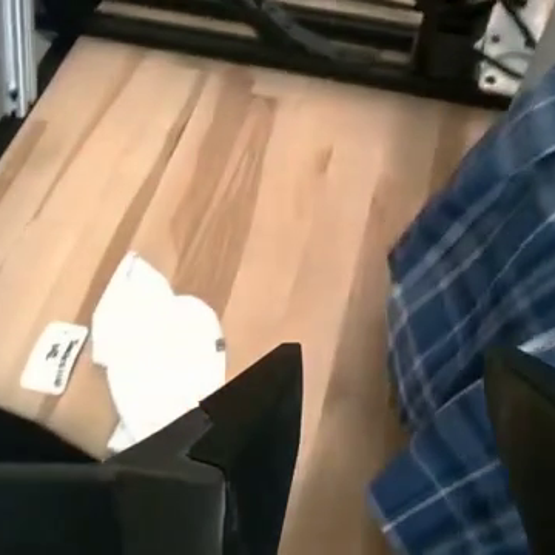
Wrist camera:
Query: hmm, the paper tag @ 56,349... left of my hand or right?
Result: left
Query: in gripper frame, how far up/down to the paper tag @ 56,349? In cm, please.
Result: down 11.3 cm
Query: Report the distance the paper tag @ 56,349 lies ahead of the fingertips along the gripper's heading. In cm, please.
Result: 21.3 cm
